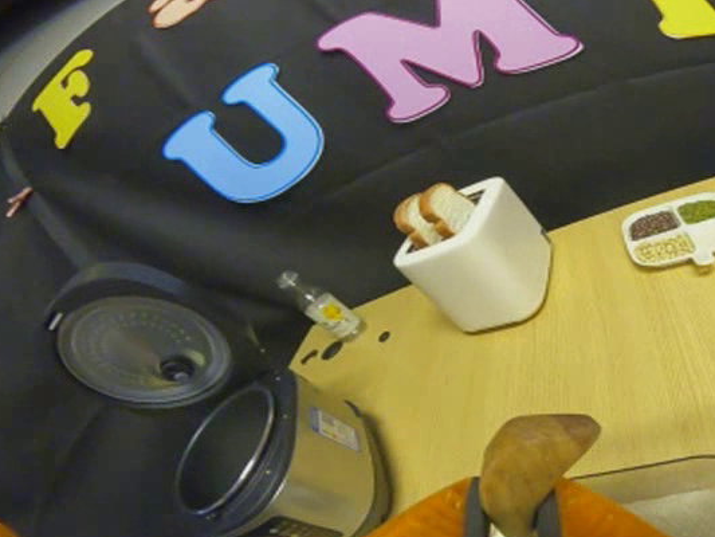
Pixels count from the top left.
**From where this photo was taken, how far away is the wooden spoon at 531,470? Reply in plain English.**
In camera coordinates, the wooden spoon at 531,470 has a depth of 9.9 centimetres.

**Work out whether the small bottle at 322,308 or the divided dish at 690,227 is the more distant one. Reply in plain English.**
Of the small bottle at 322,308 and the divided dish at 690,227, the one with the larger depth is the small bottle.

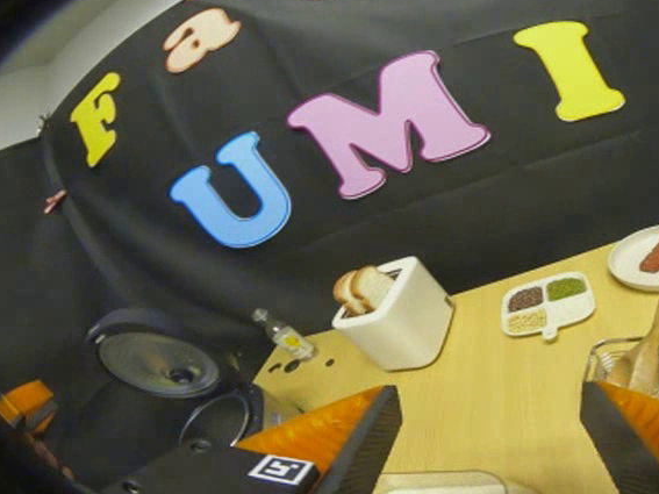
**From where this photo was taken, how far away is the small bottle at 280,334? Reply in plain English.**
In camera coordinates, the small bottle at 280,334 has a depth of 87.0 centimetres.

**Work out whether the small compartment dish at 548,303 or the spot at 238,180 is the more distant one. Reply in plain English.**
Of the small compartment dish at 548,303 and the spot at 238,180, the one with the larger depth is the spot at 238,180.

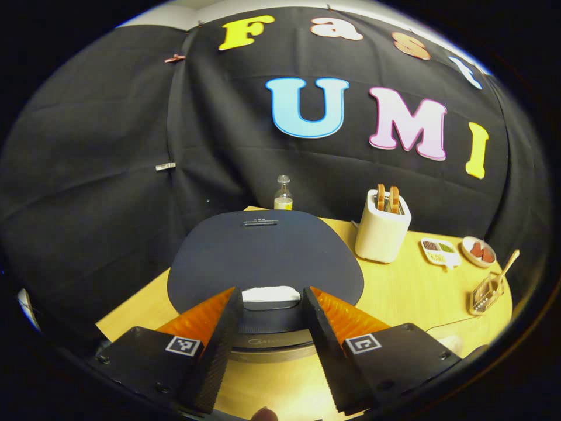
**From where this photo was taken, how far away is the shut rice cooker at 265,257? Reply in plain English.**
In camera coordinates, the shut rice cooker at 265,257 has a depth of 20.3 centimetres.

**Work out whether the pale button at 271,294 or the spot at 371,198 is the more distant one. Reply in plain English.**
Of the pale button at 271,294 and the spot at 371,198, the one with the larger depth is the spot at 371,198.

